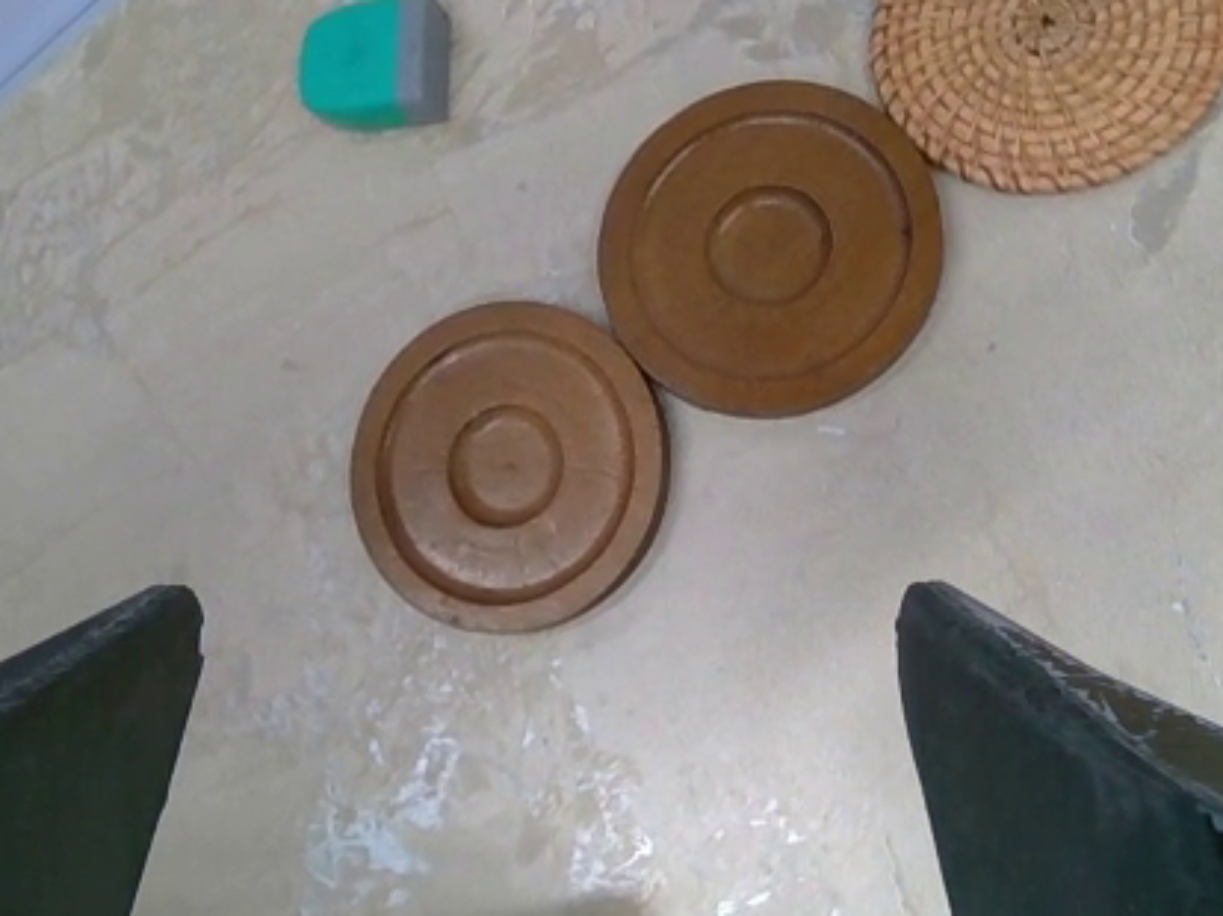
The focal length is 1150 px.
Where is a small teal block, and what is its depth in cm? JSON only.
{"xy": [373, 60], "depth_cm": 40.6}
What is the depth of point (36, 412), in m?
0.45
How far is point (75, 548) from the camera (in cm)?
43.4
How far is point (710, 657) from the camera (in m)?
0.36
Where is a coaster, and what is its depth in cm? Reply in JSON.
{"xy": [775, 223], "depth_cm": 36.8}
